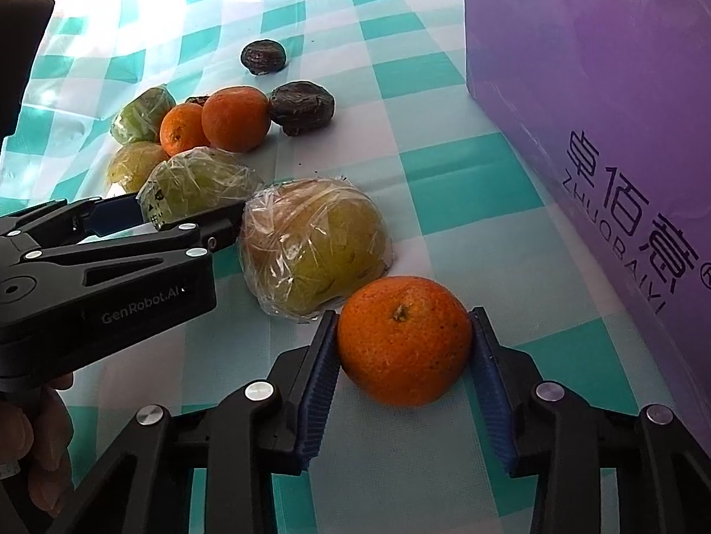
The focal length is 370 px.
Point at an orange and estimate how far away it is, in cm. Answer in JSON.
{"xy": [405, 329], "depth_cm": 9.8}
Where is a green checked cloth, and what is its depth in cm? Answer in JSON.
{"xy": [405, 518], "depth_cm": 9.0}
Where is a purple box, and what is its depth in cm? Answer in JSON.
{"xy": [701, 116], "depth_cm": 5.6}
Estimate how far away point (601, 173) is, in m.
0.104
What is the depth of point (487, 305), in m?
0.133
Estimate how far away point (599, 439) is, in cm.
6.2
